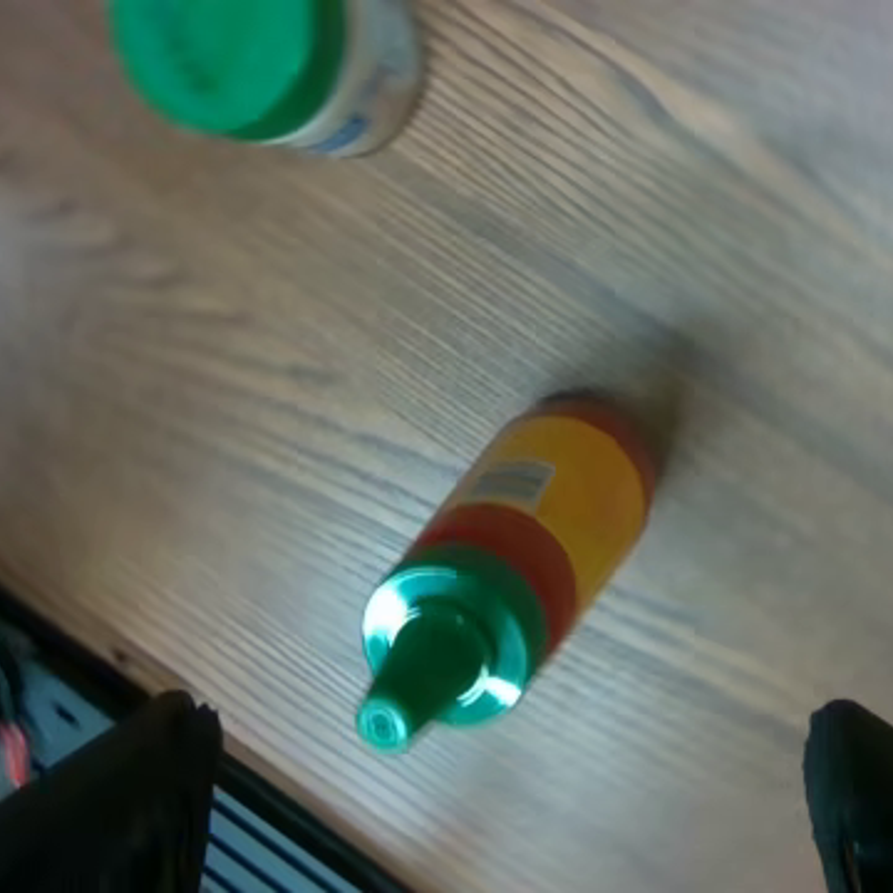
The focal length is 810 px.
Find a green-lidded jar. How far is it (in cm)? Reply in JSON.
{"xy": [284, 73], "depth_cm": 22.7}
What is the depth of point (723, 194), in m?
0.282
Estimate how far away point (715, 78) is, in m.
0.274
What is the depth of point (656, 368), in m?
0.303
